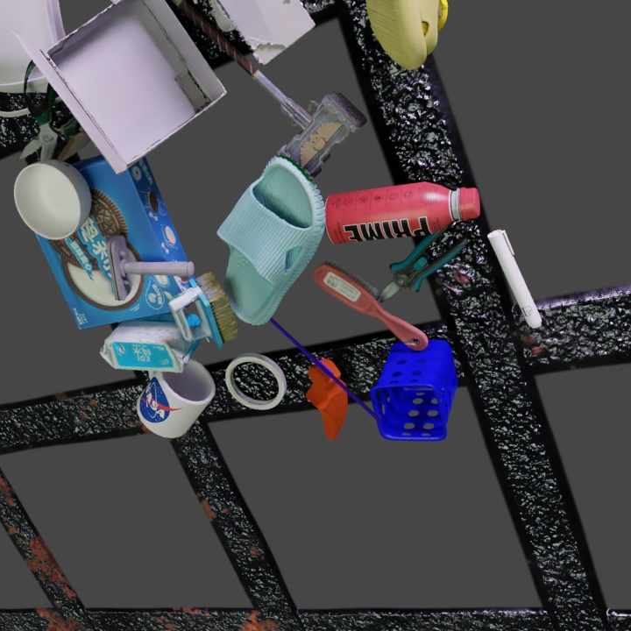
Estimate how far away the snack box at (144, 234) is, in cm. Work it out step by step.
Opposite edges: (101, 156), (101, 326)
Real size ≈ 24.4 cm
Apparent size = 326 − 156 = 170 px
Focal length ≈ 800 px
Distance = focal length × real size ÷ apparent size = 800 × 24.4 ÷ 170 = 114.8 cm
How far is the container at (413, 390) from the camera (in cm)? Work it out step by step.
Opposite edges: (429, 340), (429, 441)
Real size ≈ 13.0 cm
Apparent size = 441 − 340 = 101 px
Distance = focal length × real size ÷ apparent size = 800 × 13.0 ÷ 101 = 103.0 cm
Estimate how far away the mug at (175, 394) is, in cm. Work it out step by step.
Opposite edges: (200, 363), (148, 430)
Real size ≈ 12.9 cm
Apparent size = √((200 − 148)² + (430 − 363)²) = 85 px
Distance = focal length × real size ÷ apparent size = 800 × 12.9 ÷ 85 = 121.4 cm
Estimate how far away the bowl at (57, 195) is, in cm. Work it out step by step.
Opposite edges: (53, 159), (53, 240)
Real size ≈ 10.9 cm
Apparent size = 240 − 159 = 81 px
Distance = focal length × real size ÷ apparent size = 800 × 10.9 ÷ 81 = 107.7 cm
